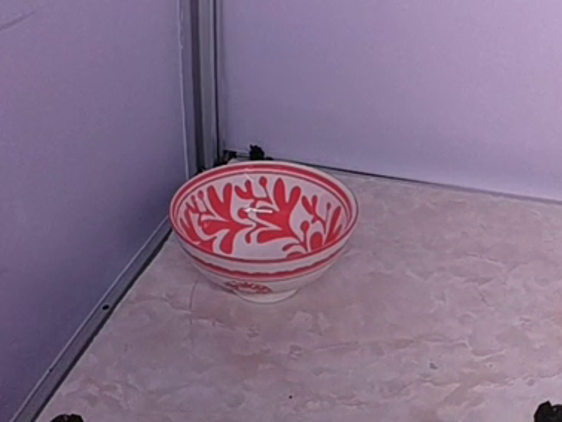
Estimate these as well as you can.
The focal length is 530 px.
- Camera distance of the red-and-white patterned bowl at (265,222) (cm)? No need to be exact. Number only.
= 37
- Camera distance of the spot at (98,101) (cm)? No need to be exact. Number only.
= 35
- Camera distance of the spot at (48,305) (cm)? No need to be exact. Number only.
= 32
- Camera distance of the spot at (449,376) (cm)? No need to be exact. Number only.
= 28
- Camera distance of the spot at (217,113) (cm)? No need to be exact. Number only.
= 51
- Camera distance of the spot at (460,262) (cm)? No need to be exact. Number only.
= 36
